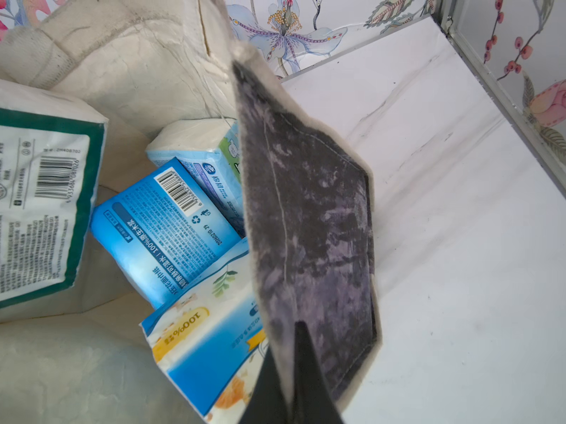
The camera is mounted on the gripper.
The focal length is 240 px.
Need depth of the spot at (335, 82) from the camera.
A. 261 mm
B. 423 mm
B
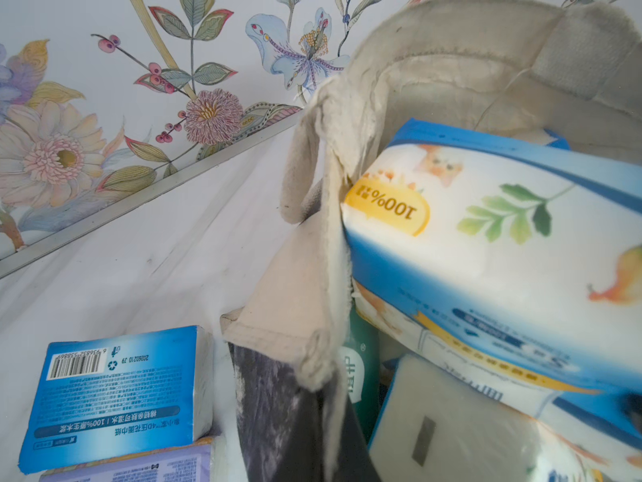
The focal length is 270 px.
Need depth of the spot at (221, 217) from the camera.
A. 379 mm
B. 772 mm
A
